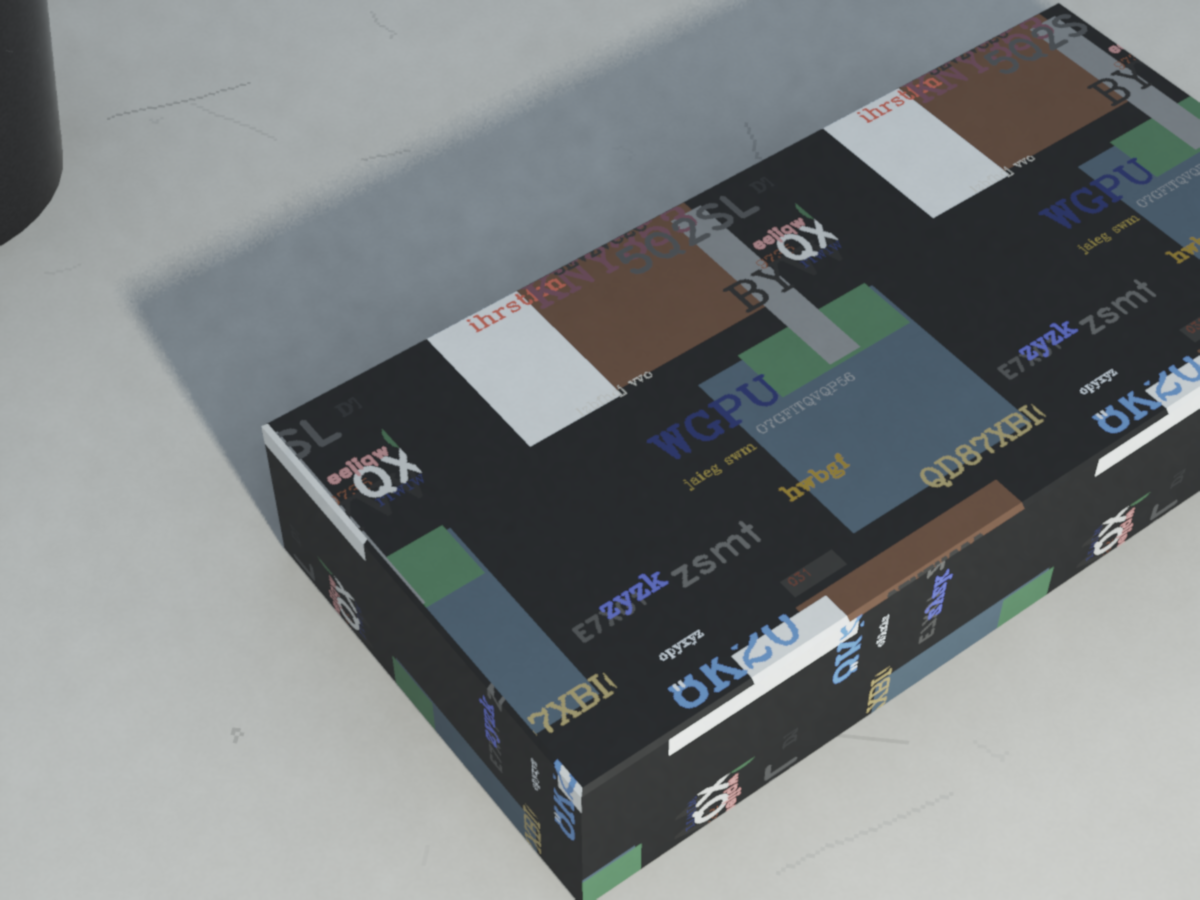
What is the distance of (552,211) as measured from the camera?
1.428 ft

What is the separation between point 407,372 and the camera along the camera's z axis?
361 millimetres

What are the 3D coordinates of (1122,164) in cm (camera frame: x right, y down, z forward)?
(9.5, -5.2, 39.3)

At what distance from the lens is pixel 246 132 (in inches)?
17.75

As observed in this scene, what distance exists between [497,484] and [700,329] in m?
0.048

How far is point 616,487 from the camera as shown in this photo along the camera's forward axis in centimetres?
34.4

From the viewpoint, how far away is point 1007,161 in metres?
0.394

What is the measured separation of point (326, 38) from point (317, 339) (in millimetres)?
90

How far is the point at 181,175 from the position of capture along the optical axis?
1.451 feet

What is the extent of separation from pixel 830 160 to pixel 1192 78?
0.365 feet

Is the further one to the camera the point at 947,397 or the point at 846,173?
the point at 846,173

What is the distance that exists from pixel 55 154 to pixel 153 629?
0.116 metres

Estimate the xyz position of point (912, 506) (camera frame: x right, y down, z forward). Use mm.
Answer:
(49, 9, 342)

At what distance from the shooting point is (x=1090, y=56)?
41.3 centimetres

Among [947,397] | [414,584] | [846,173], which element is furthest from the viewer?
[846,173]

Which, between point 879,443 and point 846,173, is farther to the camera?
point 846,173

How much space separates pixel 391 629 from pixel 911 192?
0.124 meters

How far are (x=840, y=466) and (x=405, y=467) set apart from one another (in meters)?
0.070

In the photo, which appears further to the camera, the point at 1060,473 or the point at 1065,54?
the point at 1065,54

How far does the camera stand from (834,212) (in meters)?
0.385

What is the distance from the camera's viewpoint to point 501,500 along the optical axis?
1.125 feet

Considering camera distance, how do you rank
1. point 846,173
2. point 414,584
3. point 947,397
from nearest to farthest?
point 414,584, point 947,397, point 846,173

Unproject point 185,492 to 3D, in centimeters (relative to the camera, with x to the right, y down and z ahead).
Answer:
(-7.5, 0.8, 38.9)
